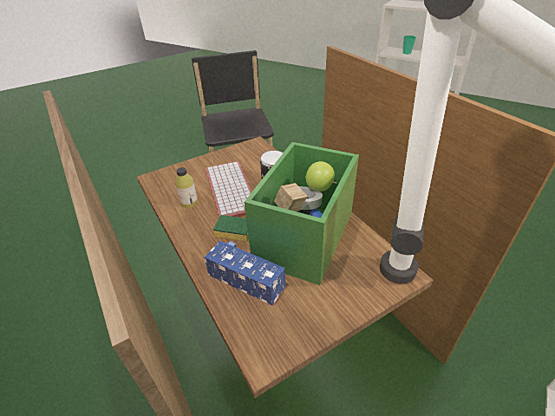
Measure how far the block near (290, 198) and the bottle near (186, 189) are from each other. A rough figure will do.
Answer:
42 cm.
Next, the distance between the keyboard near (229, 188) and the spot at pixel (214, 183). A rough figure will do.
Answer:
6 cm.
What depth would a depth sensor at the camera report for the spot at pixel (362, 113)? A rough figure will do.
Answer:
145 cm.
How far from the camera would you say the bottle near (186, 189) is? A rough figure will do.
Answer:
115 cm.
